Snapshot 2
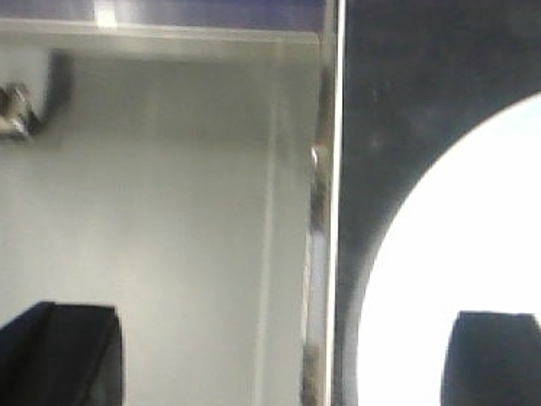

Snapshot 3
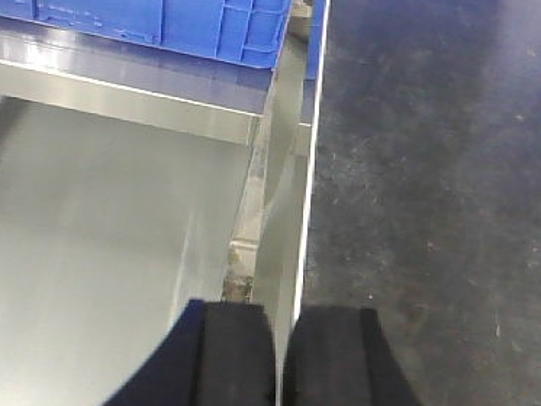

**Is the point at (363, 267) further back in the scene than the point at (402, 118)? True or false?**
False.

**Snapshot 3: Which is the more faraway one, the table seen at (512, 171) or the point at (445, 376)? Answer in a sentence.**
I'd go with the table seen at (512, 171).

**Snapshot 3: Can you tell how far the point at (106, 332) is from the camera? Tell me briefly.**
41 in.

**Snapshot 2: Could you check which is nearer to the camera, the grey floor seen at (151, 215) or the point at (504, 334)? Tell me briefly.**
Closer: the point at (504, 334)

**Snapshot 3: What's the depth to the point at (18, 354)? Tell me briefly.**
40 in from the camera.

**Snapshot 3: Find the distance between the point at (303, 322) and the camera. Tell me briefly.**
4 in.

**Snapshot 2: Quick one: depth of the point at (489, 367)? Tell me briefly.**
Depth: 4 in.

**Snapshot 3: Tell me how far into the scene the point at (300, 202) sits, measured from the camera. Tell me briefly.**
Estimated at 11 in.

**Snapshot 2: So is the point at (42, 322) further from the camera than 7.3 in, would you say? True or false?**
False.

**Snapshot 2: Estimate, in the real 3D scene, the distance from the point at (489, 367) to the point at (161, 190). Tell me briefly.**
approx 39 in

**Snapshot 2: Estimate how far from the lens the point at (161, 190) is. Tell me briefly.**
Depth: 42 in.

